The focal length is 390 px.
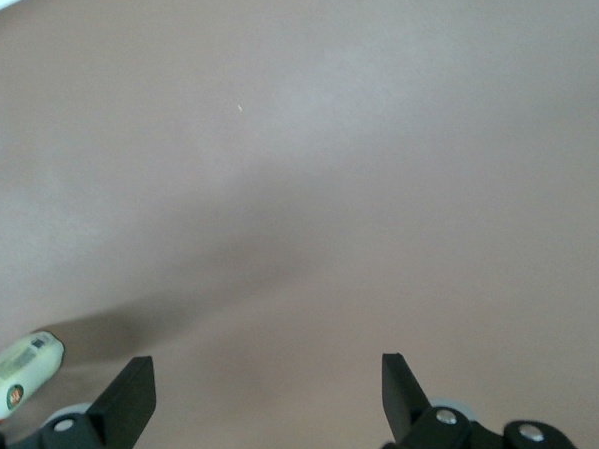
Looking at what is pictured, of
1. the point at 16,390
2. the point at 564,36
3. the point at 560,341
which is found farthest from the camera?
the point at 560,341

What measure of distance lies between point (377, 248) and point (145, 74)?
408mm

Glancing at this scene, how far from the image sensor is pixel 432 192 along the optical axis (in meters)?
0.560

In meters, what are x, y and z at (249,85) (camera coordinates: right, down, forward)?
(-0.068, -0.190, 0.526)

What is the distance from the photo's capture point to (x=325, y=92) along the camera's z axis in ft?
1.738

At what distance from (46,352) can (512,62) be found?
0.777 m

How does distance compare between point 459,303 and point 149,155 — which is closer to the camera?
point 149,155

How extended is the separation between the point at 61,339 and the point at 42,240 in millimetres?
159

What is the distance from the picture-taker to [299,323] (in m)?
0.595

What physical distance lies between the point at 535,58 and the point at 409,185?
9.42 inches

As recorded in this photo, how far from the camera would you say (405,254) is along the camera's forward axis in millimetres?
577

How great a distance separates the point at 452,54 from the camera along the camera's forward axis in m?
0.523

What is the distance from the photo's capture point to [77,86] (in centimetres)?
52.1

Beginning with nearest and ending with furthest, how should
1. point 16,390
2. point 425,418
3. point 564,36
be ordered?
1. point 425,418
2. point 16,390
3. point 564,36

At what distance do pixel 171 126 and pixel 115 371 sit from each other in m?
0.392

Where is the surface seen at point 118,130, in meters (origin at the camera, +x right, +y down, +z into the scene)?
(-0.253, -0.131, 0.534)

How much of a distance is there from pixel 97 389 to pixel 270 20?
614 millimetres

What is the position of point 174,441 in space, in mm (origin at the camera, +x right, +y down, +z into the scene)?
(-206, 358, 633)

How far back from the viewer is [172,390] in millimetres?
614

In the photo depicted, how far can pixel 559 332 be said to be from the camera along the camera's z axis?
608 mm

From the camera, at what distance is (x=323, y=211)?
562 millimetres

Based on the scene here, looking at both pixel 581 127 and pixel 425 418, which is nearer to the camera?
pixel 425 418
